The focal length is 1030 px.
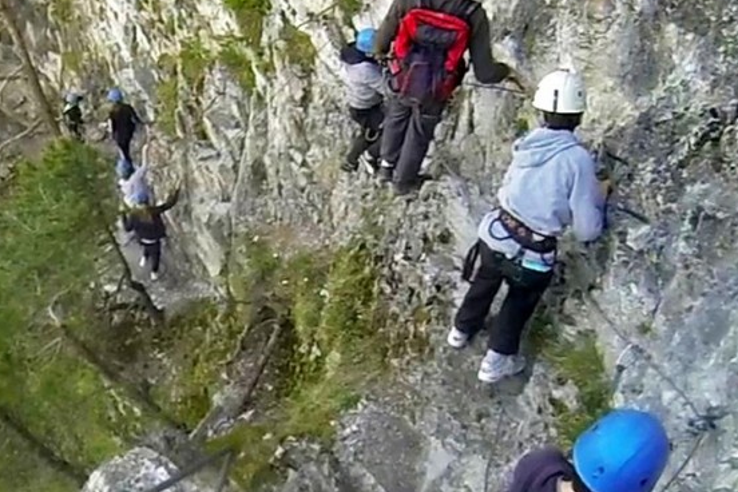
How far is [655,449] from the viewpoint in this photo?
4.93 metres

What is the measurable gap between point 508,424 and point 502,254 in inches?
64.4

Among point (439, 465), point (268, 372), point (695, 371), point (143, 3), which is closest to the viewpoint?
point (695, 371)

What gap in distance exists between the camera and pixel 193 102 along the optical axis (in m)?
13.9

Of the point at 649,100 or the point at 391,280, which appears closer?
the point at 649,100

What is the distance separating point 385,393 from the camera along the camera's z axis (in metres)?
8.43

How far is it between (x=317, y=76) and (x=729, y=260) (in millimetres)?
6001

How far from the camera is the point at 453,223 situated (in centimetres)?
860

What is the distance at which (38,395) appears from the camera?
45.9 feet

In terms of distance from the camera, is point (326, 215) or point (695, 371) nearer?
point (695, 371)

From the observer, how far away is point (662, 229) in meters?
6.55

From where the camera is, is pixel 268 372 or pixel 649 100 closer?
pixel 649 100

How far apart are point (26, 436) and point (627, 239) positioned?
33.8 ft

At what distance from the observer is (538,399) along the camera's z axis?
24.5 feet

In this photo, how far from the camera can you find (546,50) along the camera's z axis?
7481mm

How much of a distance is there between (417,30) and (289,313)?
485 centimetres

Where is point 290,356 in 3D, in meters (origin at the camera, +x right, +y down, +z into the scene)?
(-0.82, 1.16, 10.86)

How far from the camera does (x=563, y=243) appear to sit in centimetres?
722

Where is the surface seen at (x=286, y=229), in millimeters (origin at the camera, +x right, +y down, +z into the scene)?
(-984, -200, 12355)

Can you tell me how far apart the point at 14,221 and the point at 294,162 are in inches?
142

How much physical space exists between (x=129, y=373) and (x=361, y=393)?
7226 millimetres

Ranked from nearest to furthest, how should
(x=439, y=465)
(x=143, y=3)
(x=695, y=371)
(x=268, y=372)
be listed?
(x=695, y=371)
(x=439, y=465)
(x=268, y=372)
(x=143, y=3)

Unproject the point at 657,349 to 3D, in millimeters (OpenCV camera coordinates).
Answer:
(1862, 670, 6660)
